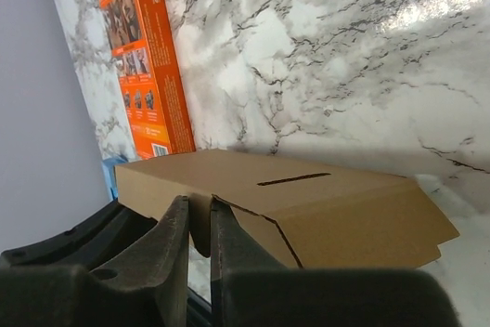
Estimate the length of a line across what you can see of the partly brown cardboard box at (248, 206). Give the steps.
True size ≈ 17.9 cm
Edges: (119, 189), (457, 235)
Size in pixels = √((457 − 119)² + (235 − 189)²) = 341 px
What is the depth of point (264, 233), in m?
0.125
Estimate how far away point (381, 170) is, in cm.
16.9
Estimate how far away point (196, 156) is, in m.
0.253
